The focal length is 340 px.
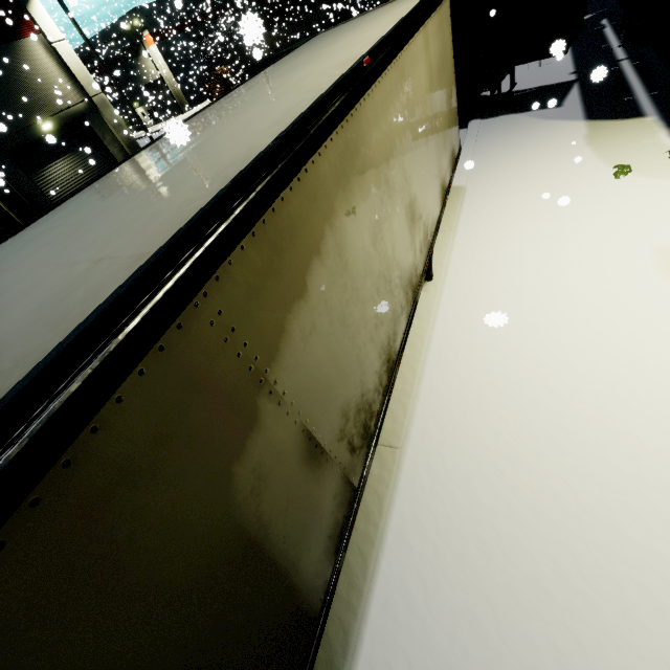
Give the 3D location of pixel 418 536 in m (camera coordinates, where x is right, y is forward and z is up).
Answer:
(0.91, 3.65, -2.19)

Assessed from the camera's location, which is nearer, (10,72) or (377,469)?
(377,469)

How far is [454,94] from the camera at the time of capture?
6656 mm

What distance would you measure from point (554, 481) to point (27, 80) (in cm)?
2683

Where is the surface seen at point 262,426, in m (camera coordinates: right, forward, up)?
(-0.42, 1.92, -0.52)

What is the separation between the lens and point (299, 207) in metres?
2.16

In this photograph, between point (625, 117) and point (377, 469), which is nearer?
point (377, 469)

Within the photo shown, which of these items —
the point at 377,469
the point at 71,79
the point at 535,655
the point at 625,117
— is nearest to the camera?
the point at 535,655

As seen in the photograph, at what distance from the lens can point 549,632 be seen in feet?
9.40

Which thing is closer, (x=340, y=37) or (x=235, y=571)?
(x=235, y=571)

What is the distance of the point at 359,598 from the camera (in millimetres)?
3436

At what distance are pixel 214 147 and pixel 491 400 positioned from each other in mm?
4179

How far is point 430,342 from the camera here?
17.6 feet

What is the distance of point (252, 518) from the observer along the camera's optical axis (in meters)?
1.88

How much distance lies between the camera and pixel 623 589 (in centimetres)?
288

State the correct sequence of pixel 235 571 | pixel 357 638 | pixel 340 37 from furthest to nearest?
pixel 340 37
pixel 357 638
pixel 235 571

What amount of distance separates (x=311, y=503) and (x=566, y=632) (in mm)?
2521

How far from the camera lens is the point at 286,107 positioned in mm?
2658

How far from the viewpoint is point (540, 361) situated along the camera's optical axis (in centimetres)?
453

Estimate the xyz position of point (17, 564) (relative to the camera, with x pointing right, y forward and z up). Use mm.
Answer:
(-929, 980, -672)

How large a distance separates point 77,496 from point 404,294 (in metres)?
3.73

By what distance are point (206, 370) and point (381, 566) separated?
10.7 ft

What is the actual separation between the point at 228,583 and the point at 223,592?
0.04 m
